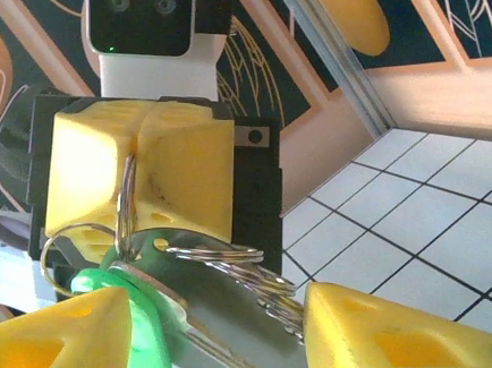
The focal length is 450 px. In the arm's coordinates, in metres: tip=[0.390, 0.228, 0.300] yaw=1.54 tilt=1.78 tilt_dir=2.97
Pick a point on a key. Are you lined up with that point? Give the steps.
Key: at (142, 333)
Where the gripper would land if lowered straight down: below the picture
Error right in the picture ≈ -0.022 m
Error up in the picture ≈ 0.012 m
Picture right, in the arm's axes = (cos(yaw), sin(yaw)) = (cos(1.54), sin(1.54)) = (0.031, 1.000)
Picture up, in the arm's axes = (-sin(yaw), cos(yaw)) = (-1.000, 0.031)
Move = error right × picture right + error up × picture up = -0.022 × (0.031, 1.000) + 0.012 × (-1.000, 0.031) = (-0.013, -0.022) m
New position = tip + move = (0.390, 0.228) + (-0.013, -0.022) = (0.377, 0.206) m
Distance to move = √((-0.013)² + (-0.022)²) = 0.026 m
Lined up (within 0.02 m)? 0.026 ≥ 0.02, so no
